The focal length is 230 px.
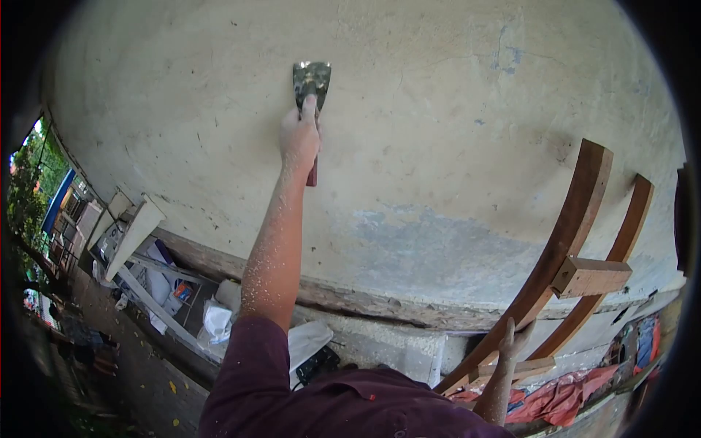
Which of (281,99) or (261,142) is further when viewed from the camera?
(261,142)

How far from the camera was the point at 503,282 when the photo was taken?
0.729 meters

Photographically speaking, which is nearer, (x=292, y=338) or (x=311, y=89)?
(x=311, y=89)

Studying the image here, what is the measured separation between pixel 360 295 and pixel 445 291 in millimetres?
445

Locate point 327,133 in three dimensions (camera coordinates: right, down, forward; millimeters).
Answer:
(-41, -155, 380)

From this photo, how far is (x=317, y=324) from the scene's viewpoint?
4.195 feet

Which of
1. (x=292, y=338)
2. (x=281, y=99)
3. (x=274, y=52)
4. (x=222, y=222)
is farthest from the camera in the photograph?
(x=292, y=338)

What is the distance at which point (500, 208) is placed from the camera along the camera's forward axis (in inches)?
16.47

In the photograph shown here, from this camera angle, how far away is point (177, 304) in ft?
6.328

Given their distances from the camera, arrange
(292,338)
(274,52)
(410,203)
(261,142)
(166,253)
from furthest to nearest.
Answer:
1. (166,253)
2. (292,338)
3. (410,203)
4. (261,142)
5. (274,52)

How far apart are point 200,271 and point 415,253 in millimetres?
2568

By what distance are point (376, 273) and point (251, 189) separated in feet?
1.866

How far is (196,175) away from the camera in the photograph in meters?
0.590

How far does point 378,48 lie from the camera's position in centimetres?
23.7

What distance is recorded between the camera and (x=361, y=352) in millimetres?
1253

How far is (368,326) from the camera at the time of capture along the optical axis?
1350mm

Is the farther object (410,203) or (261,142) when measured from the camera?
(410,203)

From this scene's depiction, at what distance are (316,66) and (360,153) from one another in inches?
7.14

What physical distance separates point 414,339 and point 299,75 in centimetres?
146.1

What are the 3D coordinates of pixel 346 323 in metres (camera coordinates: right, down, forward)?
(-0.025, 0.677, 1.362)

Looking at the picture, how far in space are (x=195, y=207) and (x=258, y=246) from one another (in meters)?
0.739

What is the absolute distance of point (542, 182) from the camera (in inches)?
12.68

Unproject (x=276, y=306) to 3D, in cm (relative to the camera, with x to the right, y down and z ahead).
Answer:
(-10.4, 12.1, 28.7)
